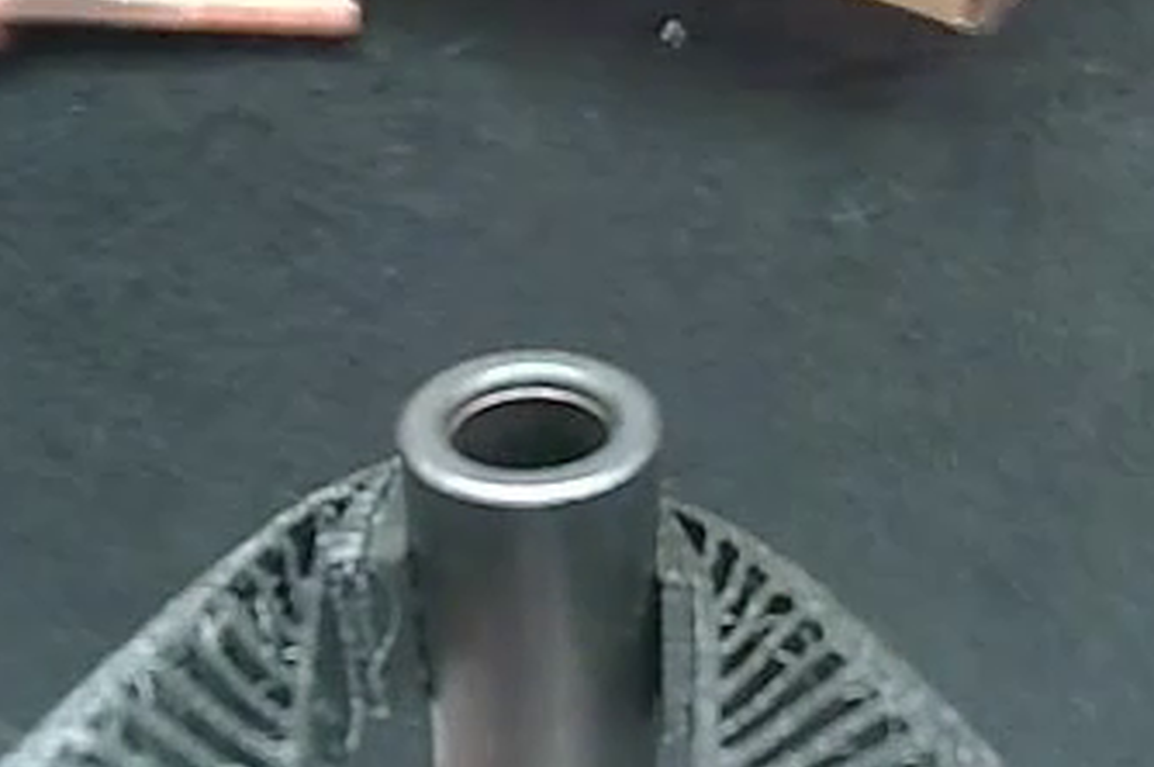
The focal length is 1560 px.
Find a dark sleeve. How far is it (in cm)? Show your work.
Location: (533, 661)
Edge pixels: (416, 608), (658, 608)
Apparent size = 658 - 416 = 242 px
Physical size ≈ 1.9 cm
Depth = focal length · physical size / apparent size = 1560 · 1.9 / 242 = 12.2 cm
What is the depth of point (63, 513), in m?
0.303
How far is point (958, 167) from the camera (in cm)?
27.3
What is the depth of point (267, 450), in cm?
29.6
